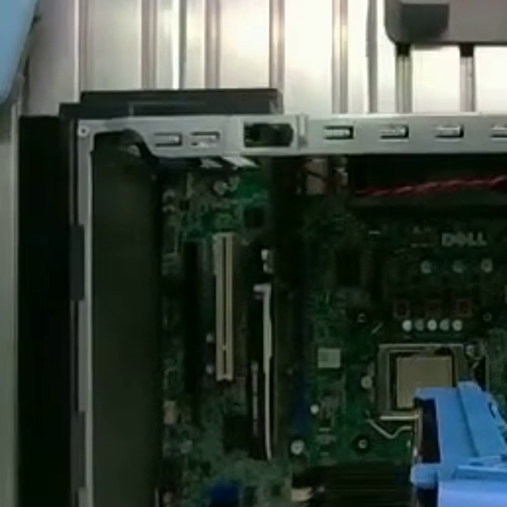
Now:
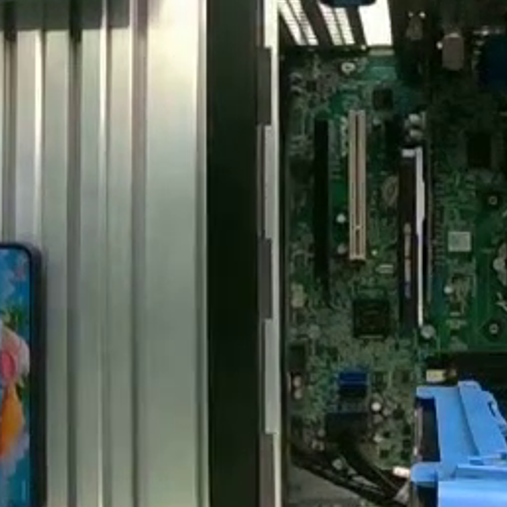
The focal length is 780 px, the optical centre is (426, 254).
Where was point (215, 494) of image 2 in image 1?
out of view
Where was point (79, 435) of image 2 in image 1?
out of view
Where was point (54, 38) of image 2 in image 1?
out of view
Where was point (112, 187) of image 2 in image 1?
out of view
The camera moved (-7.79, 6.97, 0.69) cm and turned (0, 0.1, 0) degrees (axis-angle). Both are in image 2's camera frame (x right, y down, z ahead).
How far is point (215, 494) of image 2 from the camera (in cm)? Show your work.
Same point in image 1: out of view, so can't triangulate
Depth ≈ 29.7 cm
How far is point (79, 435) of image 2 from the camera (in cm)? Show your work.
Same point in image 1: out of view, so can't triangulate
Depth ≈ 46.9 cm
